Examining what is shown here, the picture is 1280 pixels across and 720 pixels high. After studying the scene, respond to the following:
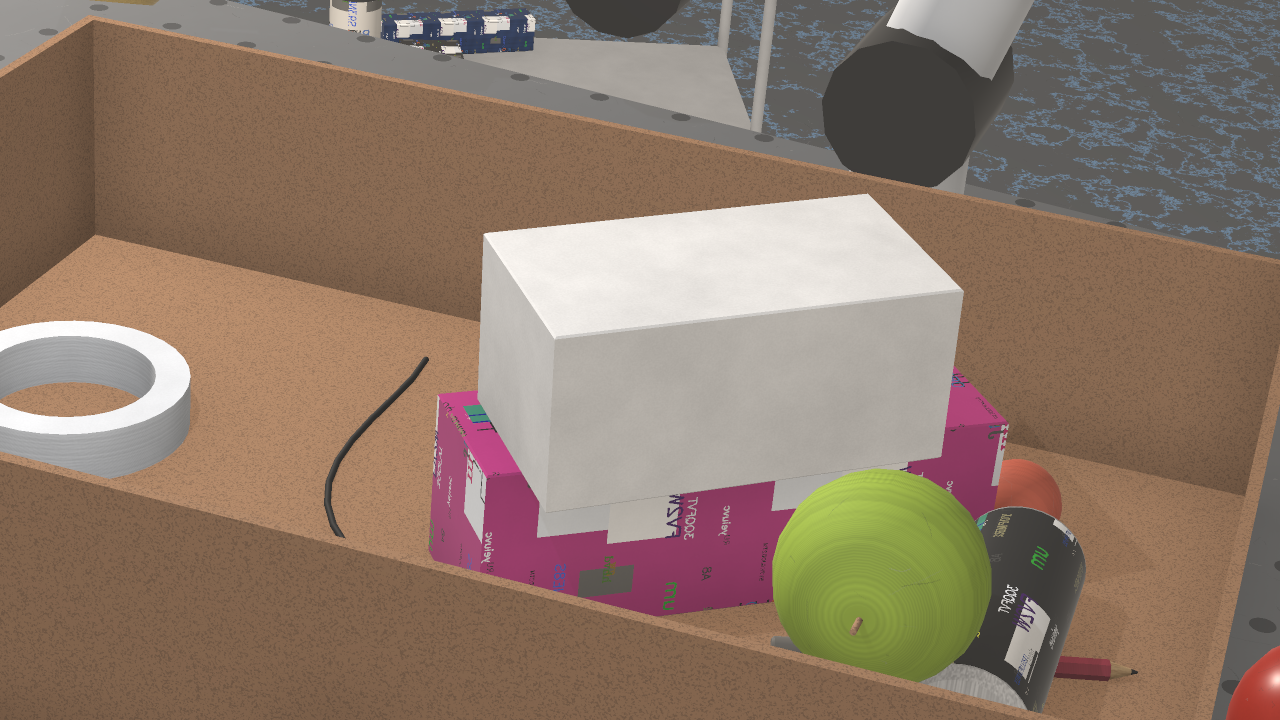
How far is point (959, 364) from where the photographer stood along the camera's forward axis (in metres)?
1.210

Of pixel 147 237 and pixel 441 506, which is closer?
pixel 441 506

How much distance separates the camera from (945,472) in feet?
3.530

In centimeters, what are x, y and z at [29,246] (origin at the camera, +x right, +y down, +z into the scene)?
(-29.8, -5.5, 126.5)

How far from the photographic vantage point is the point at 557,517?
1.018 m

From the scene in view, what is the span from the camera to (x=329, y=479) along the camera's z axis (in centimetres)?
112.8

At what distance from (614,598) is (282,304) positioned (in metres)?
0.312

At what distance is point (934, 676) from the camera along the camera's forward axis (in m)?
0.955

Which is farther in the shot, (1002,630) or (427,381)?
(427,381)

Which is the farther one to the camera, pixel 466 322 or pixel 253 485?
pixel 466 322

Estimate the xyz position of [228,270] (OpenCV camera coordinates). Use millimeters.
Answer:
(-208, -45, 1308)

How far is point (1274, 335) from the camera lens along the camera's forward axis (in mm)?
1156

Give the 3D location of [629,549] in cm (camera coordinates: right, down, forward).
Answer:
(-0.4, 7.6, 103.8)

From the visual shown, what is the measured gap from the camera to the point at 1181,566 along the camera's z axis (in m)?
1.132

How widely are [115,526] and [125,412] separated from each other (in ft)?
0.770

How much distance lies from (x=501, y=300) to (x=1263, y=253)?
2.759 meters

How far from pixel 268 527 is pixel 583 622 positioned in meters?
0.113

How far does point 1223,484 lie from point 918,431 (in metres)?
0.236

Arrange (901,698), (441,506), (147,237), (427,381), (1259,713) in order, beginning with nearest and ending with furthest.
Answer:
(901,698) < (1259,713) < (441,506) < (427,381) < (147,237)

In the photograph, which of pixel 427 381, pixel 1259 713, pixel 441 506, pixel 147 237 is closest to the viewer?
pixel 1259 713

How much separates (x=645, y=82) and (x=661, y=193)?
1.939 m

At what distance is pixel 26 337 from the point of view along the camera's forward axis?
3.854ft

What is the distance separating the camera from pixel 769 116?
12.759 feet
